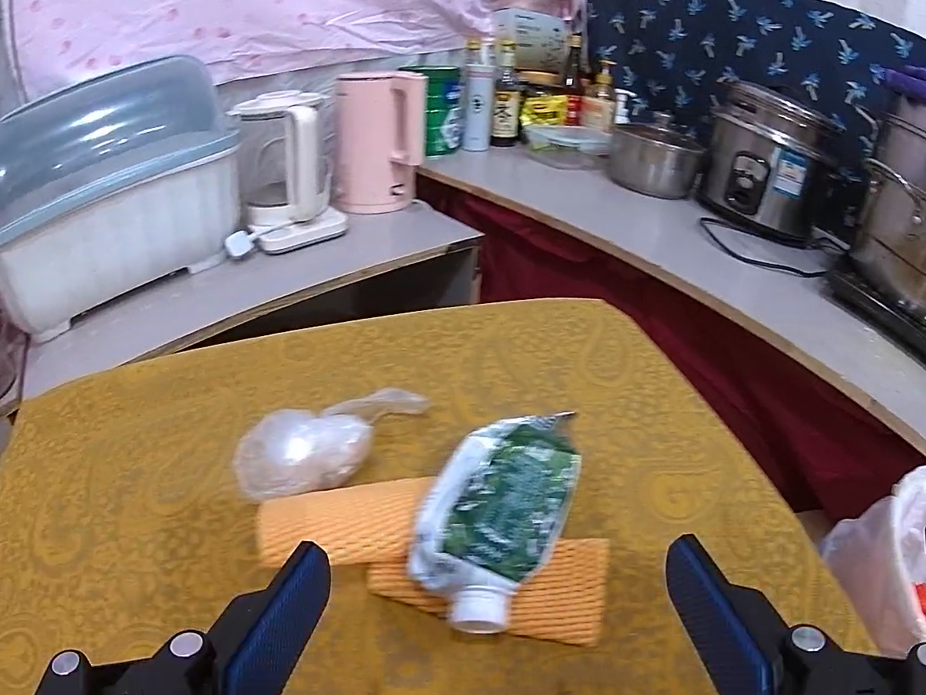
(1) Switching sharp focus from the pink kettle to the green packet at (490, 523), should the focus distance move farther or nearer?
Solution: nearer
(2) If detections are sorted by top-left-origin y in ascending order, which comes first, the pink kettle or the green packet at (490, 523)?
Solution: the pink kettle
(3) If the gripper traveled in a straight line from the camera to each object, which trip would be longer, the pink kettle or the green packet at (490, 523)?
Solution: the pink kettle
